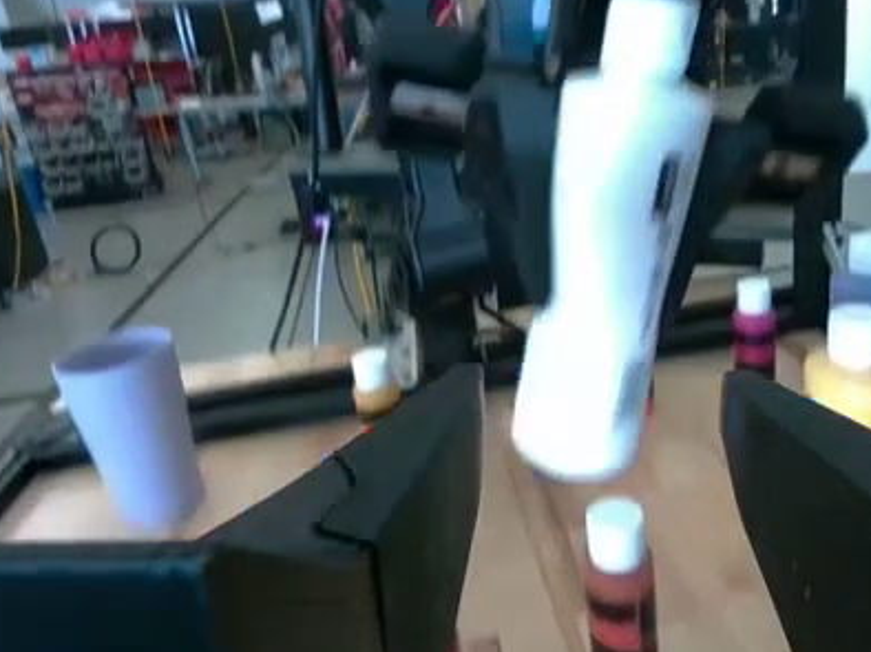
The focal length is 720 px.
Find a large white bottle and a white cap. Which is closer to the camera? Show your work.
Large white bottle: pixel (633, 113), depth ≈ 21.5 cm
White cap: pixel (613, 516), depth ≈ 32.7 cm
Compare the depths: 21.5 < 32.7
Answer: large white bottle
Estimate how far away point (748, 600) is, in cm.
39.8
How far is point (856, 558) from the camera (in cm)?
7.0
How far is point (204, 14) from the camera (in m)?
4.715
